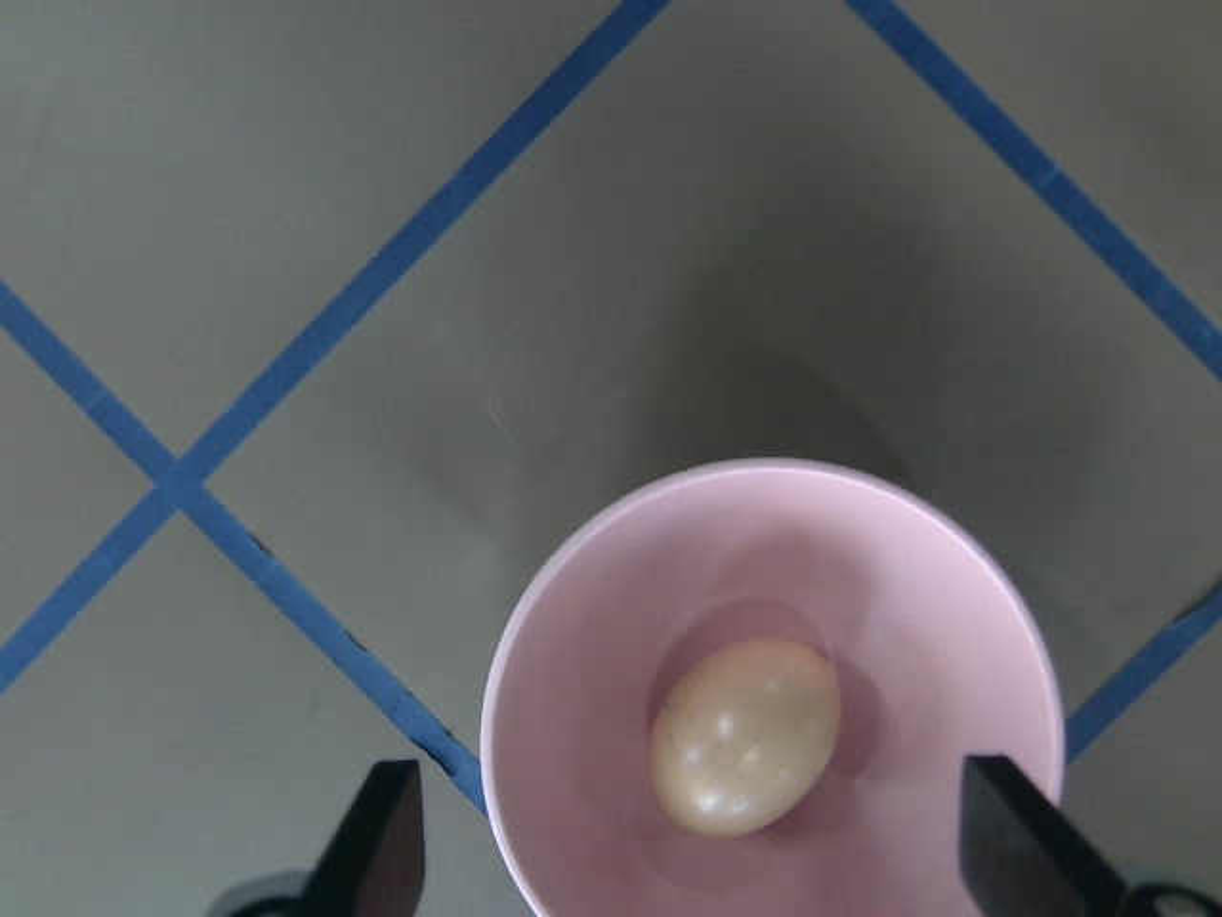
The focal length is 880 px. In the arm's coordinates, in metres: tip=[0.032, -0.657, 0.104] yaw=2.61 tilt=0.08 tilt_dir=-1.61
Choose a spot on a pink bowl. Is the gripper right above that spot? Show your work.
Pink bowl: pixel (821, 554)
Going straight down, the gripper lands at: (672, 649)
Gap right in the picture ≈ 0.040 m
Gap up in the picture ≈ 0.028 m
Picture right, in the arm's axes = (cos(yaw), sin(yaw)) = (cos(2.61), sin(2.61)) = (-0.862, 0.507)
Picture up, in the arm's axes = (-sin(yaw), cos(yaw)) = (-0.507, -0.862)
Move = gap right * picture right + gap up * picture up = 0.040 * (-0.862, 0.507) + 0.028 * (-0.507, -0.862) = (-0.049, -0.004) m
Goal = tip + move = (0.032, -0.657) + (-0.049, -0.004) = (-0.017, -0.661) m
Length of the move = sqrt((-0.049)^2 + (-0.004)^2) = 0.049 m
Lined up (within 0.02 m)? 0.049 >= 0.02, so no
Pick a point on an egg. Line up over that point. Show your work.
Egg: pixel (745, 730)
Going straight down, the gripper lands at: (672, 649)
Gap right in the picture ≈ 0.018 m
Gap up in the picture ≈ -0.014 m
Picture right, in the arm's axes = (cos(yaw), sin(yaw)) = (cos(2.61), sin(2.61)) = (-0.862, 0.507)
Picture up, in the arm's axes = (-sin(yaw), cos(yaw)) = (-0.507, -0.862)
Move = gap right * picture right + gap up * picture up = 0.018 * (-0.862, 0.507) + (-0.014) * (-0.507, -0.862) = (-0.008, 0.021) m
Goal = tip + move = (0.032, -0.657) + (-0.008, 0.021) = (0.024, -0.636) m
Length of the move = sqrt((-0.008)^2 + 0.021^2) = 0.022 m
Lined up already (within 0.02 m)? 0.022 >= 0.02, so no
